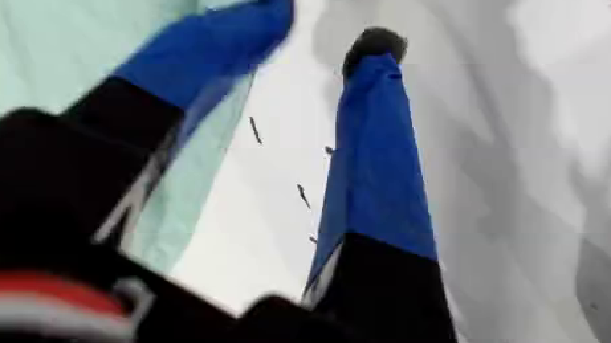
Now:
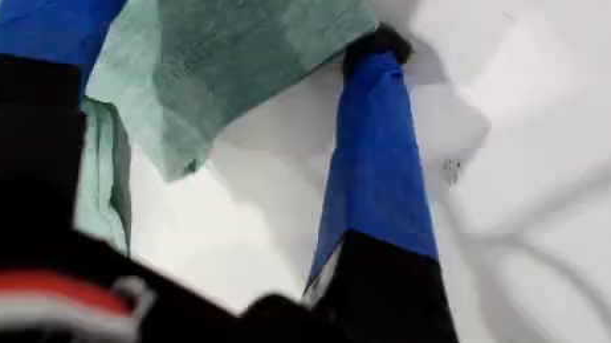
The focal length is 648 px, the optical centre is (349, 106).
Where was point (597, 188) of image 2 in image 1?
out of view
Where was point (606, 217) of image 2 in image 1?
out of view
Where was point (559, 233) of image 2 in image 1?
out of view
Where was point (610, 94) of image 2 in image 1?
out of view
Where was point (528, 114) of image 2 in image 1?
out of view
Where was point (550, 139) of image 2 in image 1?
out of view
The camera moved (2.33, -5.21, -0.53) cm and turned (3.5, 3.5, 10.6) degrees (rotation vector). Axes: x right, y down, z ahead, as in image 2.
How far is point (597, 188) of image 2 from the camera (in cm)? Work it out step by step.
Match in image 1: out of view, so can't triangulate
Estimated depth: about 18.0 cm
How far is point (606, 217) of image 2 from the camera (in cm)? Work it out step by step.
Match in image 1: out of view, so can't triangulate
Estimated depth: about 18.1 cm
